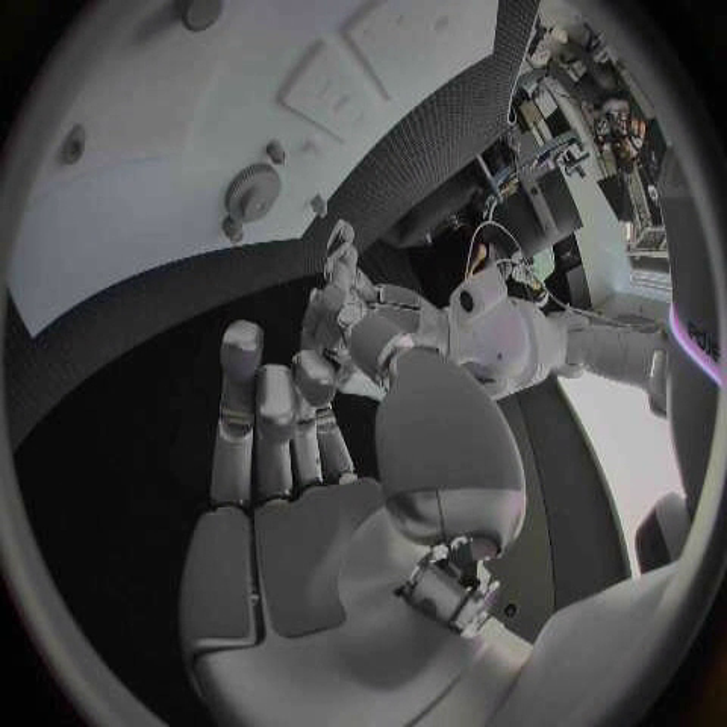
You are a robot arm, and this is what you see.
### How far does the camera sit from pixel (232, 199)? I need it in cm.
14.9 centimetres

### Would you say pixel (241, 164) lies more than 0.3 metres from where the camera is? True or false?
false

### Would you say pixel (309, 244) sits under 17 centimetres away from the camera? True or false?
false

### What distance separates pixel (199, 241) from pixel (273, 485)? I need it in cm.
22.3 centimetres

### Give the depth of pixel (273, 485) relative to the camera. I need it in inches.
3.3 inches

